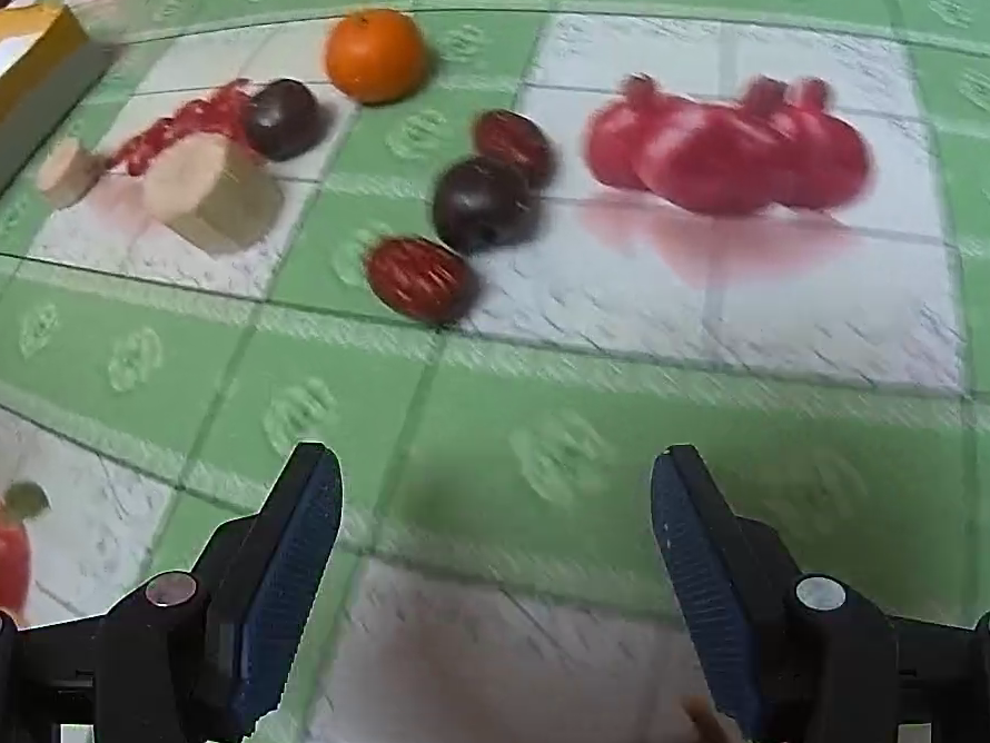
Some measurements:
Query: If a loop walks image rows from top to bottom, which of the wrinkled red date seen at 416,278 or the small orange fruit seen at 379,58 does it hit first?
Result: the small orange fruit
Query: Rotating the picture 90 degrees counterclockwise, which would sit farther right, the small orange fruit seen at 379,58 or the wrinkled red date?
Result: the wrinkled red date
